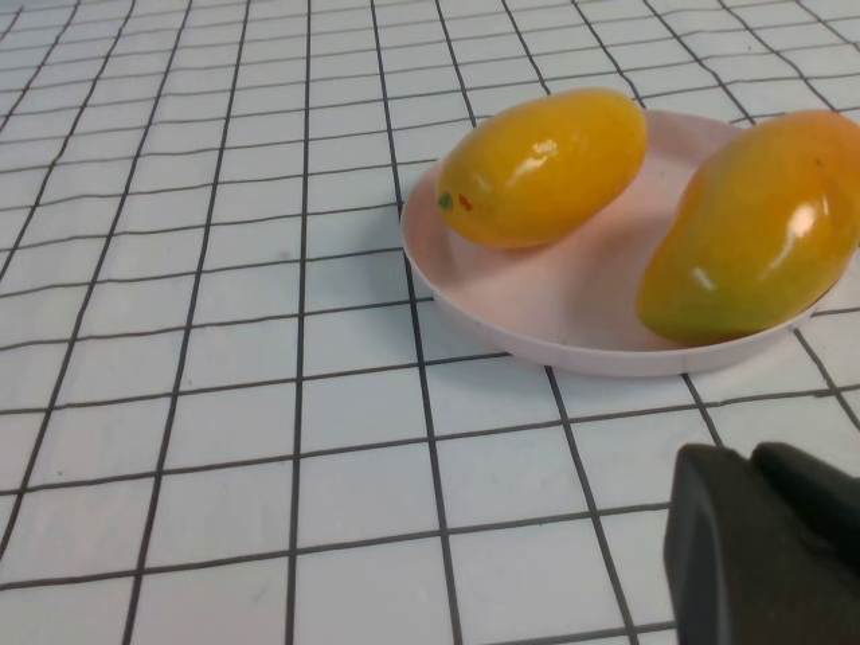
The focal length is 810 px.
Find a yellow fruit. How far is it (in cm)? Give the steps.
Position in the image: (539, 168)
Edges: (514, 108), (573, 227)
Span in the image = √((573 − 514)² + (227 − 108)²) = 133 px
Real span ≈ 5.5 cm
Distance = focal length × real span / span in the image = 810 × 5.5 / 133 = 33.5 cm
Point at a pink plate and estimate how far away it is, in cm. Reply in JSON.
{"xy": [554, 305], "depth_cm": 33.6}
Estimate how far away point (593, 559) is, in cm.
24.7
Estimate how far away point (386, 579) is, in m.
0.248
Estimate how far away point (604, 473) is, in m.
0.270
